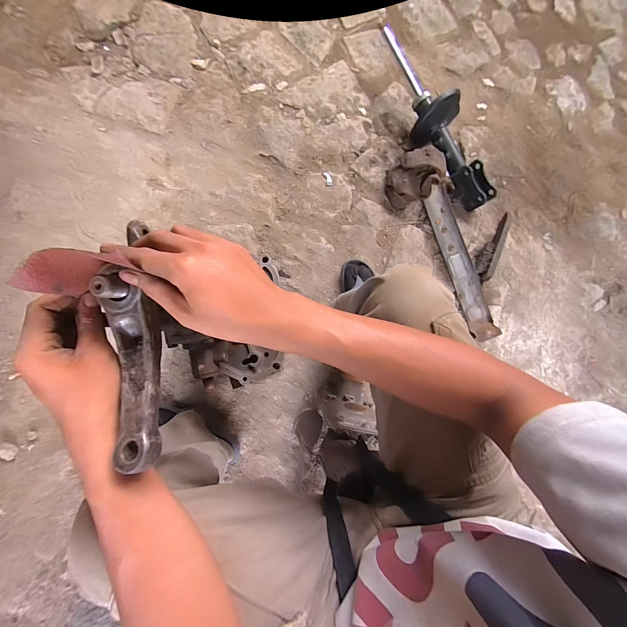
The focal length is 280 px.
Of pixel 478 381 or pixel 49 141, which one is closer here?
pixel 478 381

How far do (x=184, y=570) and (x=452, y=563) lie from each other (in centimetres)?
22.7

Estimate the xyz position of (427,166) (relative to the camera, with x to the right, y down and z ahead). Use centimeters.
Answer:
(31.7, -41.1, 77.0)

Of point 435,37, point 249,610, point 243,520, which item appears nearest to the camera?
point 249,610

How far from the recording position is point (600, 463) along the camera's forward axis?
0.550 ft

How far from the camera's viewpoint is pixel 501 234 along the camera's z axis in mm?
859

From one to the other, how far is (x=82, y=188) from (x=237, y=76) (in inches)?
22.23

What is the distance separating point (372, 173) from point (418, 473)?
81.2 centimetres

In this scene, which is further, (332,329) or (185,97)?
(185,97)

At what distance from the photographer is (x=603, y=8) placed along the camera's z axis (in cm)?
100.3

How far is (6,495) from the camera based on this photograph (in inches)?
26.47

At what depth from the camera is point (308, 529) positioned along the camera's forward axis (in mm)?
368

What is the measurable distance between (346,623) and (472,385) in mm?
295

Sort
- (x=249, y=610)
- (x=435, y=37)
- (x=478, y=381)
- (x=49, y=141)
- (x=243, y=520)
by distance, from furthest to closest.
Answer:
(x=435, y=37), (x=49, y=141), (x=243, y=520), (x=249, y=610), (x=478, y=381)

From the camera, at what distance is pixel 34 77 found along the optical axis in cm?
77.7

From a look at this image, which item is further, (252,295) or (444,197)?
(444,197)

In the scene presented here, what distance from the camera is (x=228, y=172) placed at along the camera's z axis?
824mm

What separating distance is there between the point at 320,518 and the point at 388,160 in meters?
0.92

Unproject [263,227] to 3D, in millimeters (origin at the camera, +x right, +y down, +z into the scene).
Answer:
(-149, -255, 815)

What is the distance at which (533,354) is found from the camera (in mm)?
866

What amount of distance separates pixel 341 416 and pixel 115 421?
1.414ft

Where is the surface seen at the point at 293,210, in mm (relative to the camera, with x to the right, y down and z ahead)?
(-59, -310, 831)

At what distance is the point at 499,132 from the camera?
0.92 m
